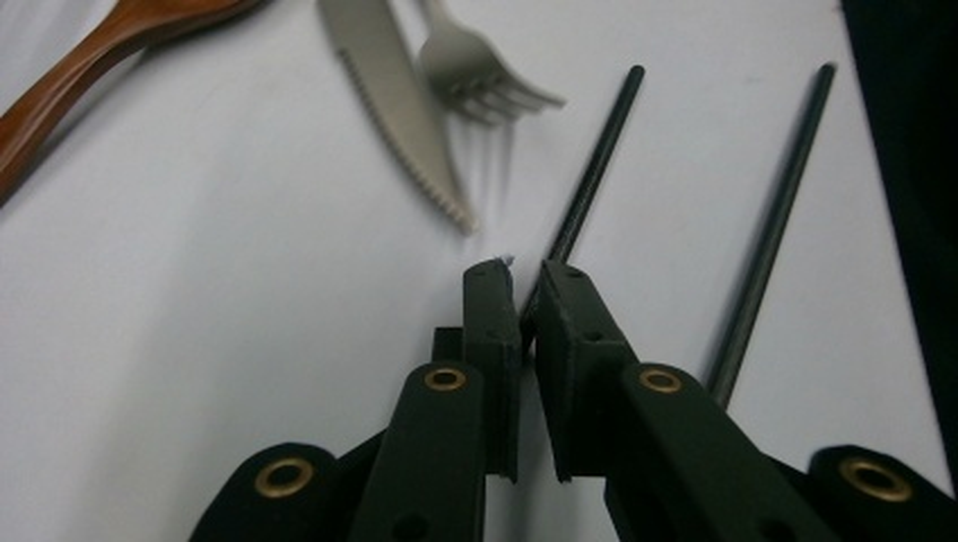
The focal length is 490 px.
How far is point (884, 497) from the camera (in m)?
0.053
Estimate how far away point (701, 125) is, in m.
0.142
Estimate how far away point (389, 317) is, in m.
0.120
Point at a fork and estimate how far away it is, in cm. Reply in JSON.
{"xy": [480, 89], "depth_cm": 14.0}
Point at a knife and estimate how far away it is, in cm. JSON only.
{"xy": [385, 75], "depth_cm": 14.1}
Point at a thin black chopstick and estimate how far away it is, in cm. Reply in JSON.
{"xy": [733, 344], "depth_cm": 11.7}
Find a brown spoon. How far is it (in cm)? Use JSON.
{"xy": [141, 23], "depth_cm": 13.6}
